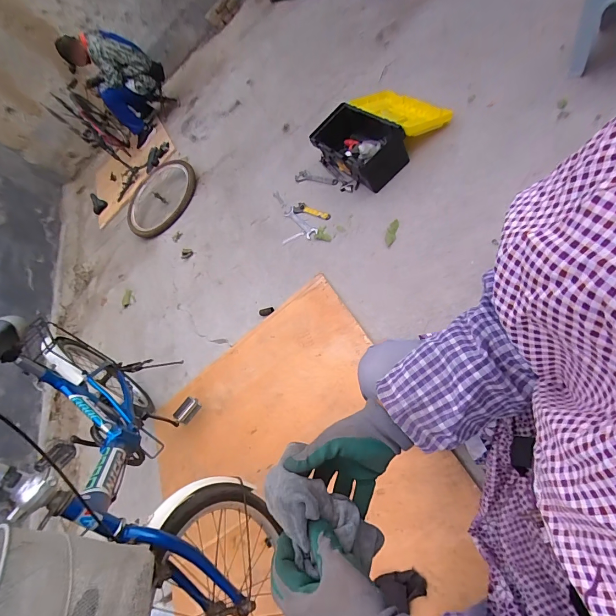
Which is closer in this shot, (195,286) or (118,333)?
(195,286)

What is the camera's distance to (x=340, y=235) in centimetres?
140.8

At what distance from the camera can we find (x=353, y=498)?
434 millimetres

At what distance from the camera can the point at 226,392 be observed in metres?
1.299

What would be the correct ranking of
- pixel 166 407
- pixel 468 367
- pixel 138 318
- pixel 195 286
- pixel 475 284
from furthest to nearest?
pixel 138 318, pixel 195 286, pixel 166 407, pixel 475 284, pixel 468 367

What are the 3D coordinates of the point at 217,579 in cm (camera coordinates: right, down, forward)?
(-18.5, 55.4, 68.5)

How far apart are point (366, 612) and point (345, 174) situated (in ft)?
4.881

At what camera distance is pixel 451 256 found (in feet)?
3.671

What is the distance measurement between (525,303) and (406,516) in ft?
2.624

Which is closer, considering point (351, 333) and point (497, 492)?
point (497, 492)

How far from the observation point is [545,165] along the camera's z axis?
3.536ft

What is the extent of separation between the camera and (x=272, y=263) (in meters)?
1.554

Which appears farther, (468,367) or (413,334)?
(413,334)

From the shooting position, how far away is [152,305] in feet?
6.303

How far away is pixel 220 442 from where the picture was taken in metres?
1.221

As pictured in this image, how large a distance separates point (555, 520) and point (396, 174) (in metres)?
1.351

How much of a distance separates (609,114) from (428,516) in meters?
1.305

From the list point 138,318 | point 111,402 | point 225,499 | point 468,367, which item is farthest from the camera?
point 138,318

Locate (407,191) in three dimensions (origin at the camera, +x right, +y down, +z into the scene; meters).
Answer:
(0.392, -0.462, 1.322)

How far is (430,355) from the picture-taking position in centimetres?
39.9

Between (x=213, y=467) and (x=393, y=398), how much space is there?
1.012 metres

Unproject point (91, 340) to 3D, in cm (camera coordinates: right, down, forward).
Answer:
(-137.6, 20.6, 214.1)

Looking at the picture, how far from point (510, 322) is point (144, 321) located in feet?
6.461
